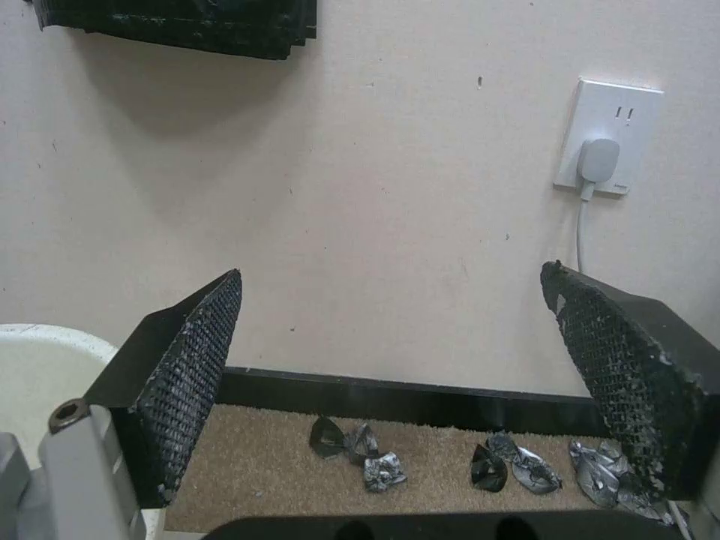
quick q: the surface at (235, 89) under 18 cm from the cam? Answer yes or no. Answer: No.
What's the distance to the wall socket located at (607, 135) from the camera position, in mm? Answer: 416 mm.
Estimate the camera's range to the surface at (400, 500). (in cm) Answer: 47.6 cm.
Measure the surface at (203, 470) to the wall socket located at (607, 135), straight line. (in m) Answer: 0.597 m.
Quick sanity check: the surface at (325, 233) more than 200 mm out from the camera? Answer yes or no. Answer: Yes.
